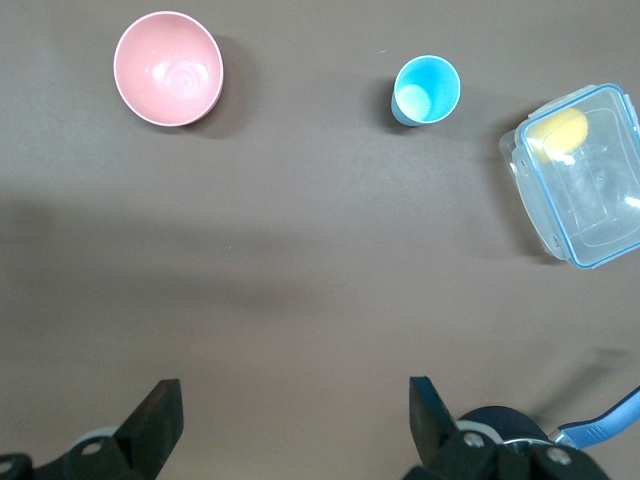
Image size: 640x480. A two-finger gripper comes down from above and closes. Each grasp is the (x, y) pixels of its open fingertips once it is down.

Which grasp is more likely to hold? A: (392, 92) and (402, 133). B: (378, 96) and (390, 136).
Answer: A

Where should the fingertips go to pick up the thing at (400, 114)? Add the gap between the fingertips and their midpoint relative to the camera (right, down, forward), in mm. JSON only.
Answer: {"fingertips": [[394, 125], [410, 109]], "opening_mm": 27, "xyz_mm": [101, -158, 489]}

